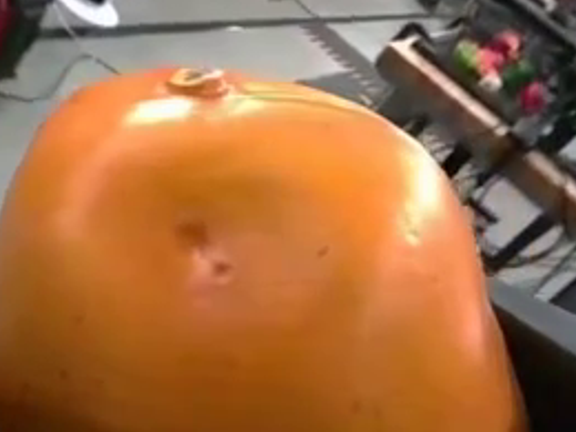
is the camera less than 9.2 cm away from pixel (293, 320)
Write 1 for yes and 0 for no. 1
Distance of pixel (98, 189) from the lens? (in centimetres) Approx. 7.0 cm.
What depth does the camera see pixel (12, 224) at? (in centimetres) Approx. 7.3 cm.
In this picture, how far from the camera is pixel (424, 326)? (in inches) Approx. 2.8 in.
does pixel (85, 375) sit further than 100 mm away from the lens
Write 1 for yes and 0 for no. 0
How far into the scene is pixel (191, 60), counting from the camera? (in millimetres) Approx. 3072 mm.
